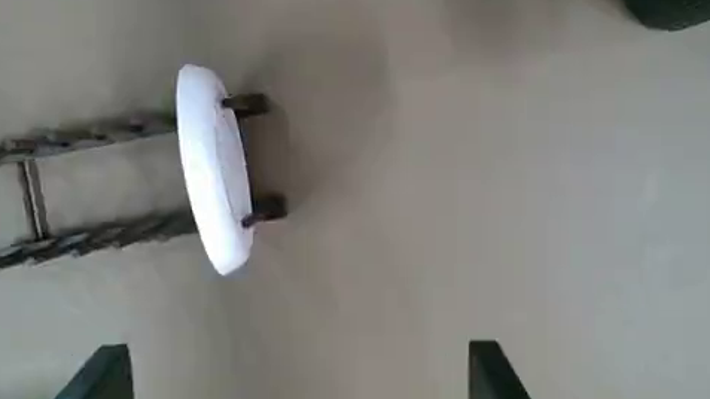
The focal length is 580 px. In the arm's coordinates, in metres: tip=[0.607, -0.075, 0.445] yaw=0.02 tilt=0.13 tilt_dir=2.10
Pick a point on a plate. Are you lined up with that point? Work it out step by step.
Plate: at (213, 168)
Where the gripper would land: (358, 197)
Offset right in the image ≈ -0.100 m
Offset up in the image ≈ 0.038 m
Image right, in the arm's axes = (cos(yaw), sin(yaw)) = (cos(0.02), sin(0.02)) = (1.000, 0.020)
Image up, in the arm's axes = (-sin(yaw), cos(yaw)) = (-0.020, 1.000)
Move = offset right × image right + offset up × image up = -0.100 × (1.000, 0.020) + 0.038 × (-0.020, 1.000) = (-0.101, 0.036) m
New position = tip + move = (0.607, -0.075) + (-0.101, 0.036) = (0.506, -0.039) m
Length of the move = √((-0.101)² + 0.036²) = 0.107 m
Lined up (within 0.02 m)? 0.107 ≥ 0.02, so no
